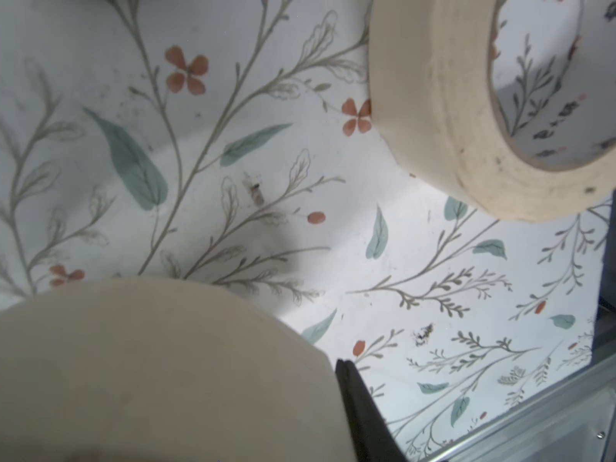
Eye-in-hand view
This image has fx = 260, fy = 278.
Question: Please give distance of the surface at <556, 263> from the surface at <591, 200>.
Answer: 9.0 centimeters

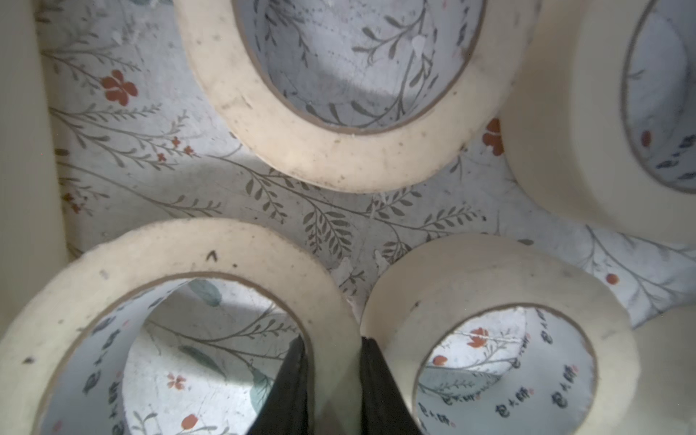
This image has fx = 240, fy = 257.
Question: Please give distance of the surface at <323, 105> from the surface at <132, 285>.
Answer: 9.7 centimeters

